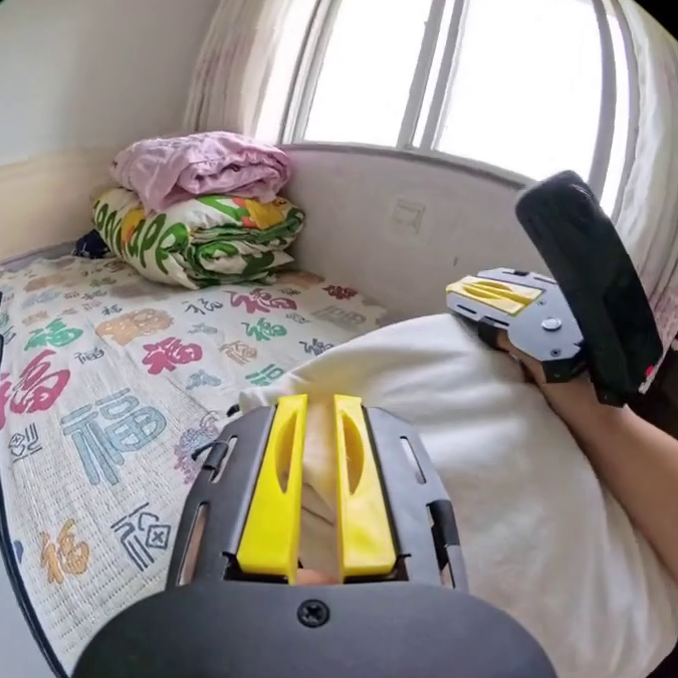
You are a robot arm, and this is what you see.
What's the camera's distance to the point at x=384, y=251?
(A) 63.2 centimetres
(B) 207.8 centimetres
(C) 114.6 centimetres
(C)
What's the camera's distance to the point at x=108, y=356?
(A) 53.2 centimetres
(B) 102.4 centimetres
(A)
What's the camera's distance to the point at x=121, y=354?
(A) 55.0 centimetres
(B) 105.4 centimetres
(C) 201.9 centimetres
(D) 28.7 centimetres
(A)
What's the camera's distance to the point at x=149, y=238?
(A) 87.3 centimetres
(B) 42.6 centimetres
(A)
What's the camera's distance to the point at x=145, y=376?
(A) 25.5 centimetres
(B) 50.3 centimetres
(B)
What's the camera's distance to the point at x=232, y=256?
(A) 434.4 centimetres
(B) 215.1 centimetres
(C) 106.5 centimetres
(C)
